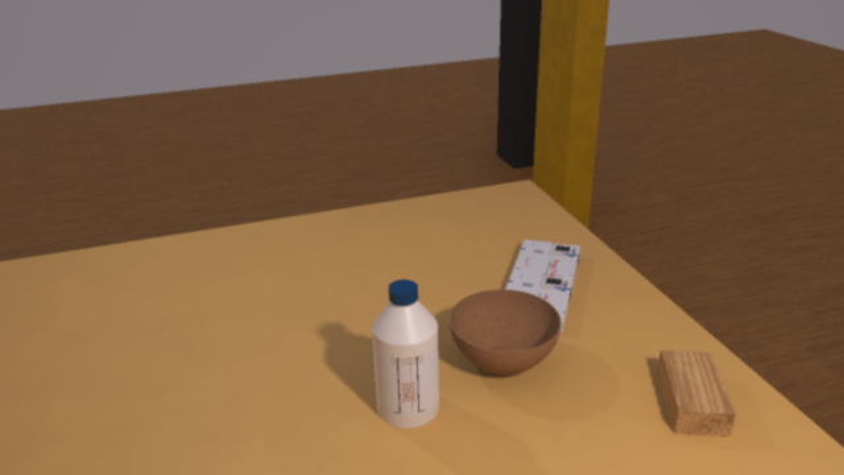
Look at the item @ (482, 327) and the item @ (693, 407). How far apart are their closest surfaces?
4.5 in
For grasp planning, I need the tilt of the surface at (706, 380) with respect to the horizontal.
0 degrees
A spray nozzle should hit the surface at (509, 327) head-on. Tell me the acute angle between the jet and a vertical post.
48 degrees
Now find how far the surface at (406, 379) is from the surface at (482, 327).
7.1 in
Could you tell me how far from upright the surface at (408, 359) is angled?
0 degrees
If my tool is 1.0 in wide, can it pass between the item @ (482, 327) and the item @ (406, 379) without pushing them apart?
Yes
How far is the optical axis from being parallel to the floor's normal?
62 degrees
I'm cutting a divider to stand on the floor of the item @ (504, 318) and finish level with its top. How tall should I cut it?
2.3 in
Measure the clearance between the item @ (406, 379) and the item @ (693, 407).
9.7 in
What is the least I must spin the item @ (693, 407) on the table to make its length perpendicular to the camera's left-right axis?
7 degrees
